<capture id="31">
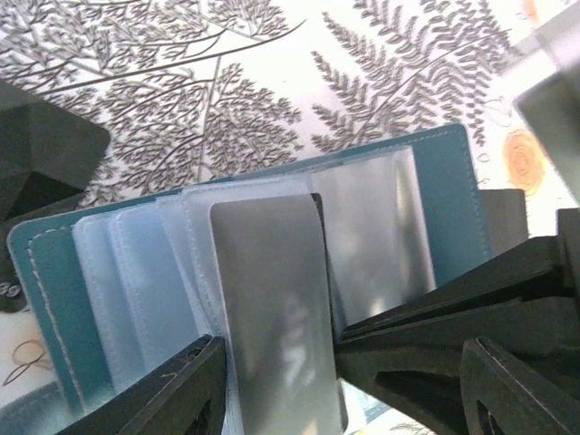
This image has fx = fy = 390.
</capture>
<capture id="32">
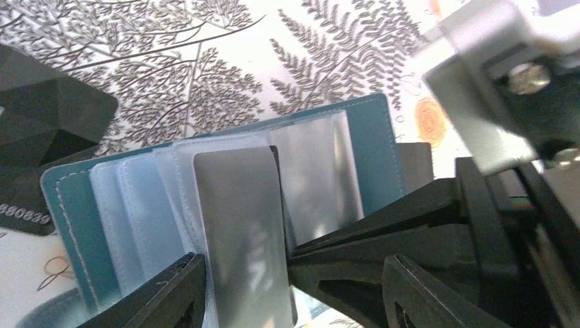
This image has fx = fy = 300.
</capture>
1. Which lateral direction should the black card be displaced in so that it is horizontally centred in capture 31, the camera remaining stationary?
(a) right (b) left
a
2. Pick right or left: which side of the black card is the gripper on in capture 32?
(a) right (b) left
a
